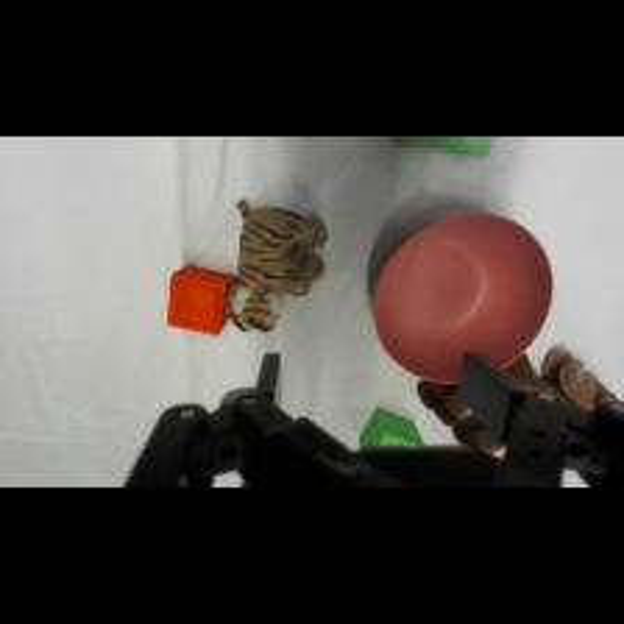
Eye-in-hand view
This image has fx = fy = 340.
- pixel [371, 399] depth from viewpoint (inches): 18
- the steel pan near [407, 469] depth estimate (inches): Not visible
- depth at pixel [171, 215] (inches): 15
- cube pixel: [391, 430]
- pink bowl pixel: [463, 296]
